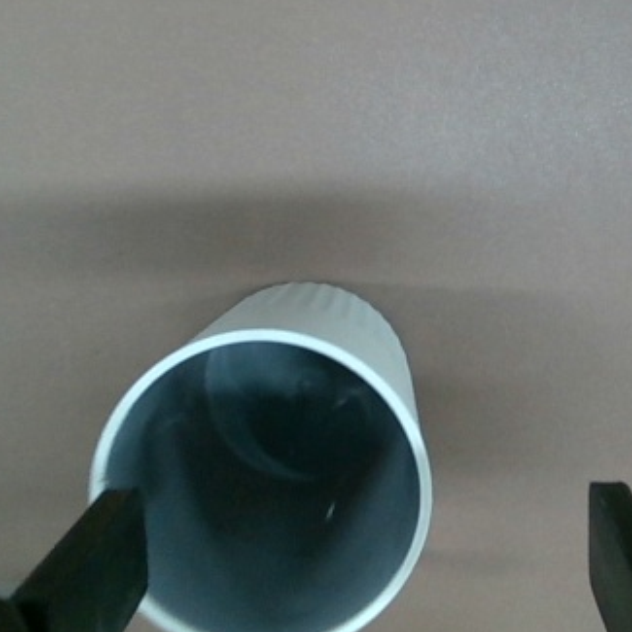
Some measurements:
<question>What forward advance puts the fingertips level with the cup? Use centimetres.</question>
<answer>Roughly 9.0 centimeters</answer>
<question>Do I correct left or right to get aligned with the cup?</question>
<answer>Left</answer>
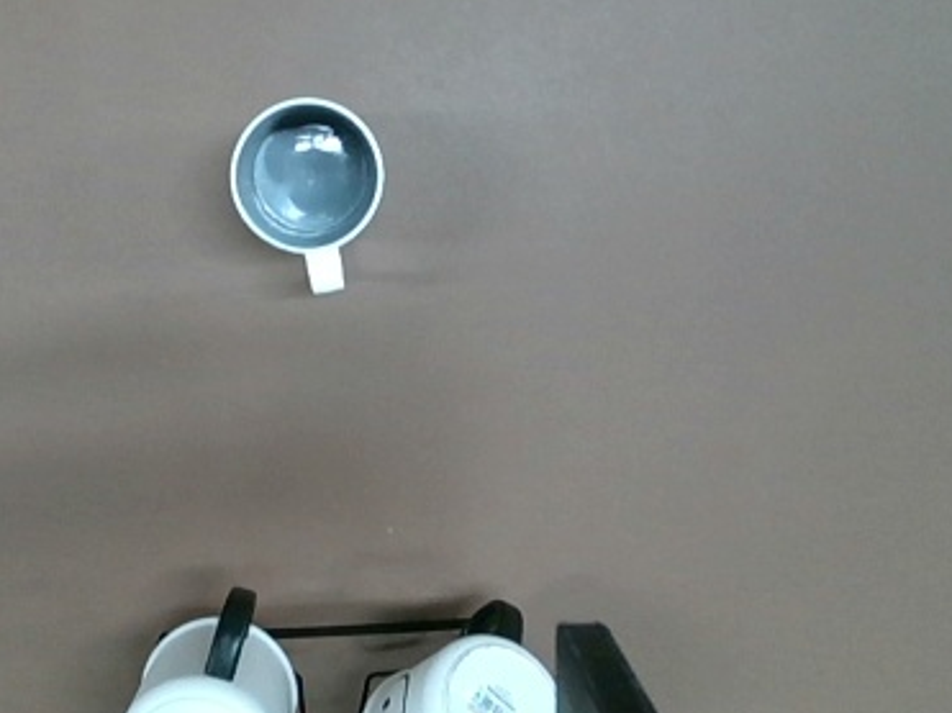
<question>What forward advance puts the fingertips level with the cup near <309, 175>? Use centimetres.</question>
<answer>Roughly 44.2 centimeters</answer>
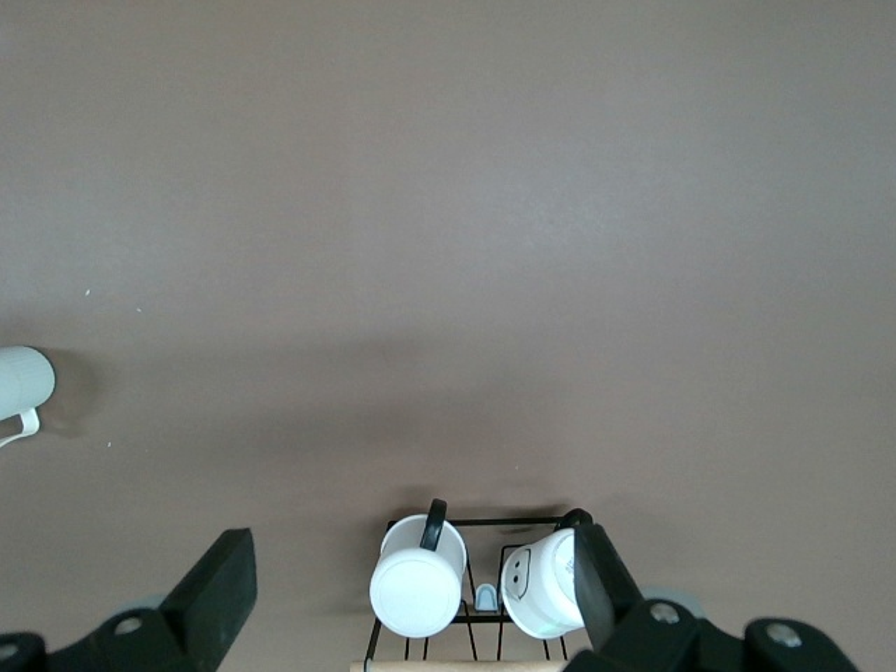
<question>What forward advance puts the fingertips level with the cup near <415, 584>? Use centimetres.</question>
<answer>Roughly 33.0 centimeters</answer>
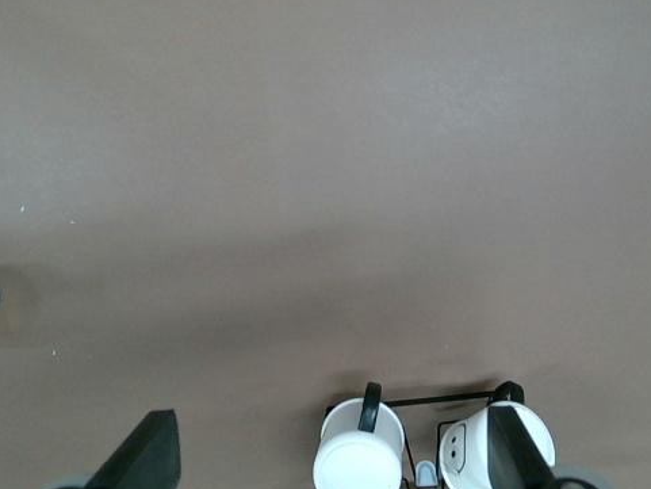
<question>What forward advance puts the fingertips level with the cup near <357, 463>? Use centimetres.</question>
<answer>Roughly 32.9 centimeters</answer>
